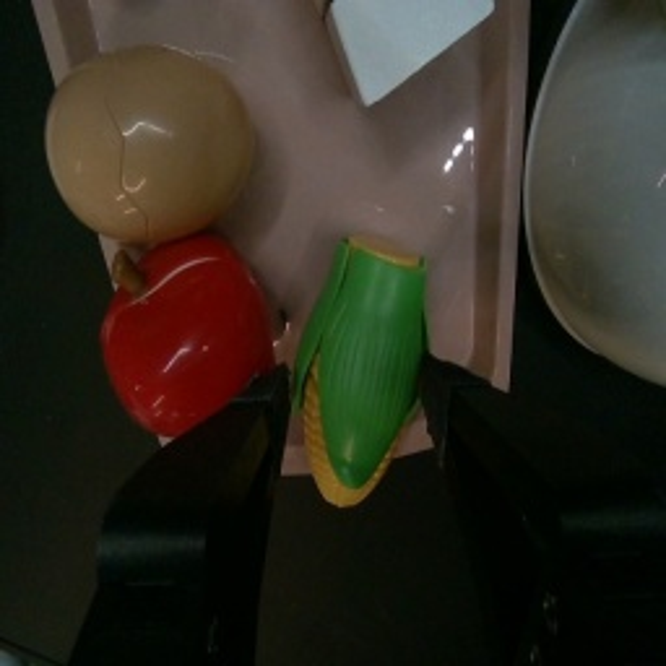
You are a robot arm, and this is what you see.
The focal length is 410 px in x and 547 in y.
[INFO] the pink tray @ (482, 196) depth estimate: 6.0 in
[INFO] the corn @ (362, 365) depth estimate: 5.2 in
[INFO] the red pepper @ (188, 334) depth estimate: 4.8 in
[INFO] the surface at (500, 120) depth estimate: 5.5 in
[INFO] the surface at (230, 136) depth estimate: 4.7 in
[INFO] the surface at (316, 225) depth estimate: 6.4 in
